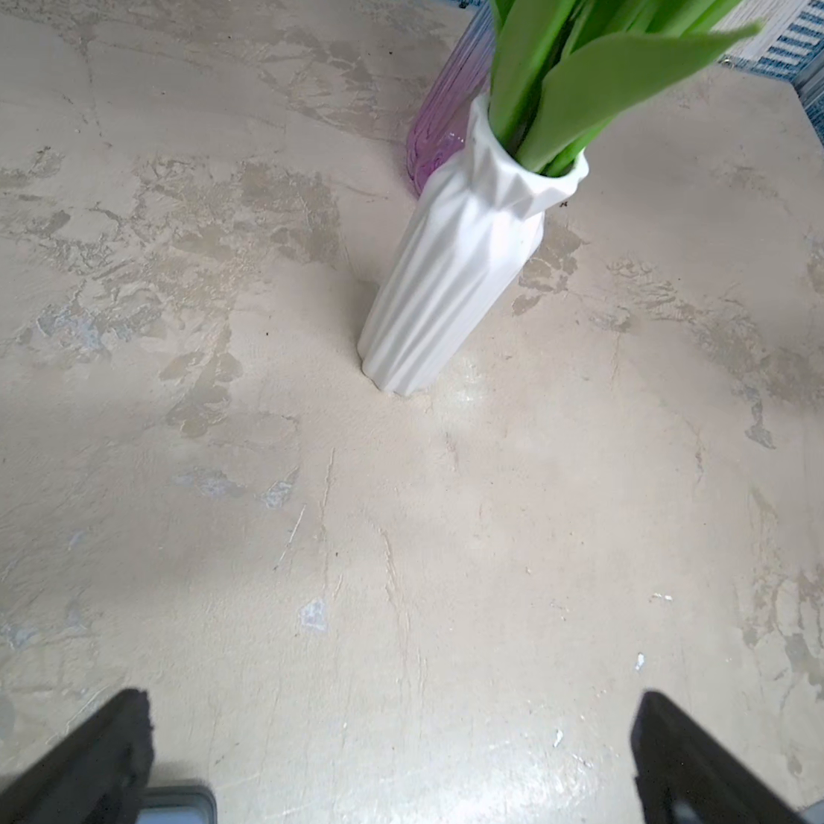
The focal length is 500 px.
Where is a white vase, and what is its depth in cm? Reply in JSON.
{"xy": [477, 221], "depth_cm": 21.3}
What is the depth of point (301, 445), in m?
0.319
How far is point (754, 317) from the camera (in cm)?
50.2
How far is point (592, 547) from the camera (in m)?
0.359
